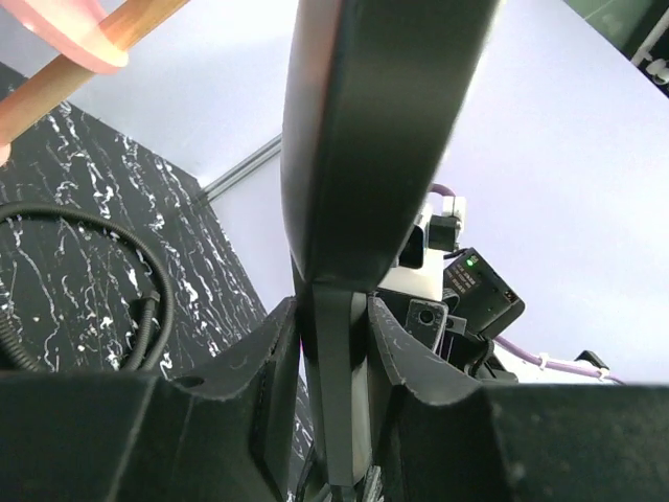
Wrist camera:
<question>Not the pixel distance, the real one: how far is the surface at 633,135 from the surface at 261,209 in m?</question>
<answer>Somewhere around 0.834m.</answer>
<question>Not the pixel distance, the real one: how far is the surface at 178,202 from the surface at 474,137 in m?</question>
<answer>Somewhere around 0.653m.</answer>
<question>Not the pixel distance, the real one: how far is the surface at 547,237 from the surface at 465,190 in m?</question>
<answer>Somewhere around 0.195m.</answer>
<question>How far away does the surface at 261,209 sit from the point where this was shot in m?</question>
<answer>The depth is 1.017m.</answer>
